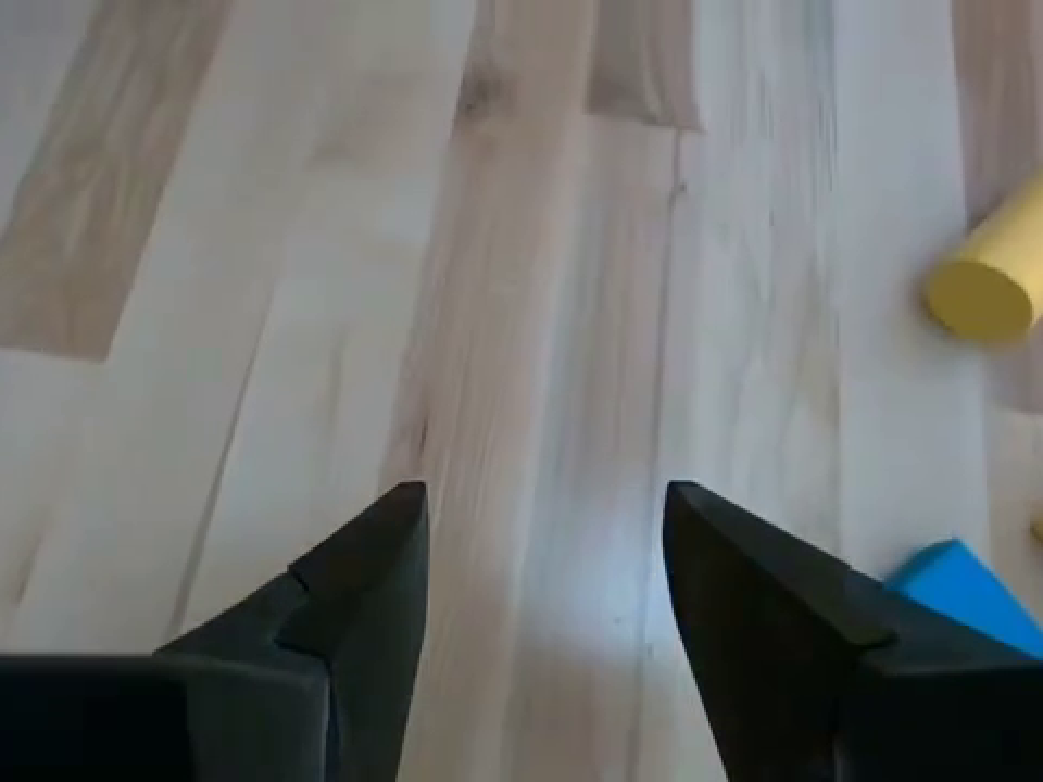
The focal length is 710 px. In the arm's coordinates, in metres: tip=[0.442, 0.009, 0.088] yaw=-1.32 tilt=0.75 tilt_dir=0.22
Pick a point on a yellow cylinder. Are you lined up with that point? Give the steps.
Yellow cylinder: at (1035, 246)
Where the gripper would land if lowered straight down: (506, 589)
Error right in the picture ≈ 0.148 m
Error up in the picture ≈ 0.091 m
Picture right, in the arm's axes = (cos(yaw), sin(yaw)) = (cos(-1.32), sin(-1.32)) = (0.248, -0.969)
Picture up, in the arm's axes = (-sin(yaw), cos(yaw)) = (0.969, 0.248)
Move = error right × picture right + error up × picture up = 0.148 × (0.248, -0.969) + 0.091 × (0.969, 0.248) = (0.125, -0.121) m
Target = tip + move = (0.442, 0.009) + (0.125, -0.121) = (0.567, -0.112) m
Length of the move = √(0.125² + (-0.121)²) = 0.174 m
Lined up (within 0.02 m)? 0.174 ≥ 0.02, so no
